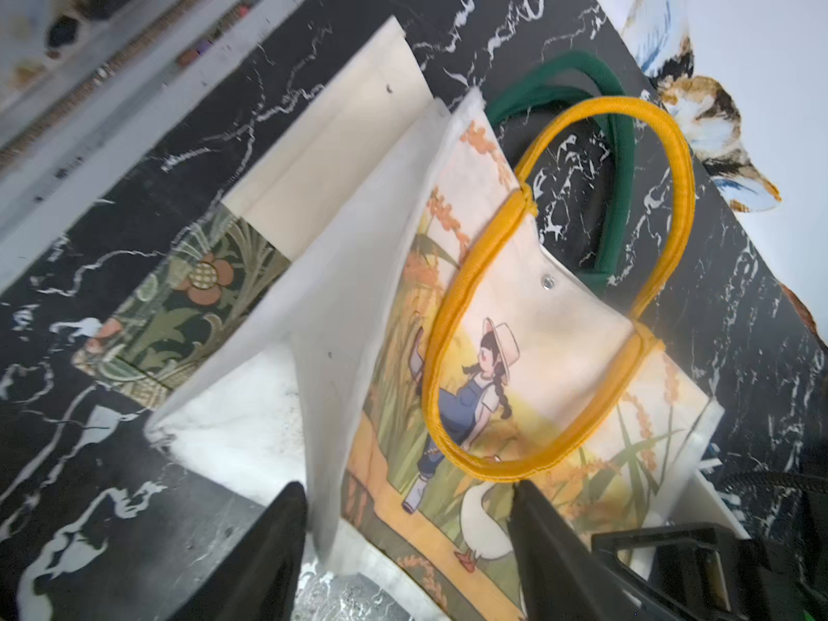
Input: With respect to the gripper, is the green handle near [531, 93] located on the left or on the right?
Output: Right
Input: do i go right to grab the yellow handle near [490, 471]? Return a boolean.
Output: True
Input: Using the camera on my hand, how far up or down is the green handle near [531, 93] from where I point?
Output: Up 4.1 inches
